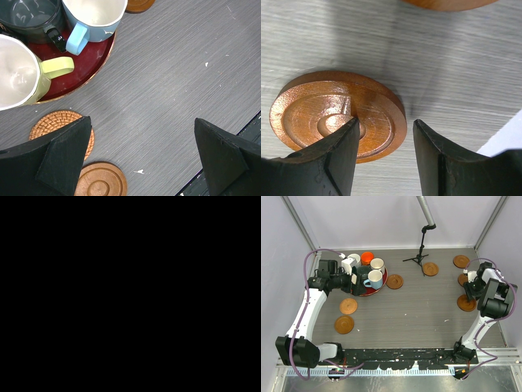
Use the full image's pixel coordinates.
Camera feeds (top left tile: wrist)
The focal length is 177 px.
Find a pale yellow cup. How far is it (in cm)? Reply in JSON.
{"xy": [5, 71], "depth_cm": 26.3}
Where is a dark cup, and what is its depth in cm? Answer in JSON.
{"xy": [29, 16], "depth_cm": 29.1}
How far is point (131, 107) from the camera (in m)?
0.357
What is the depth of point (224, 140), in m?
0.094
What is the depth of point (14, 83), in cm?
28.1
